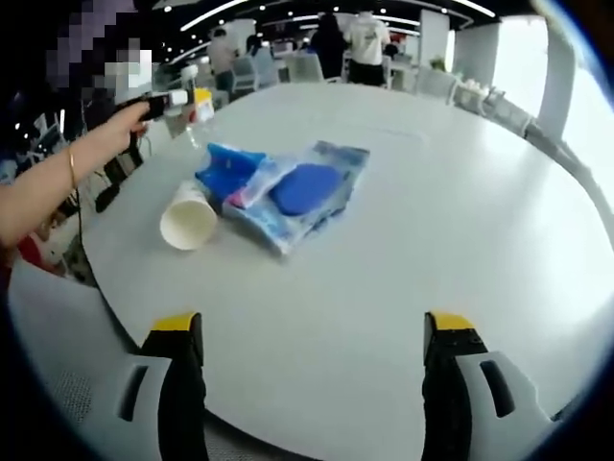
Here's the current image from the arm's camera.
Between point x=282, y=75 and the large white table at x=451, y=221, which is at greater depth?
Point x=282, y=75
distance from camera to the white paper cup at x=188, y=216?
8 in
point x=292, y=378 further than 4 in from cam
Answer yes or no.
Yes
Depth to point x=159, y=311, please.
7 in
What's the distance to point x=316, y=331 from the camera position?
6 in
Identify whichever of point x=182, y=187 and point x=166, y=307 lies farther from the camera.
Point x=182, y=187
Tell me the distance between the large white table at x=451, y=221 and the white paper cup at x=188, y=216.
13 in
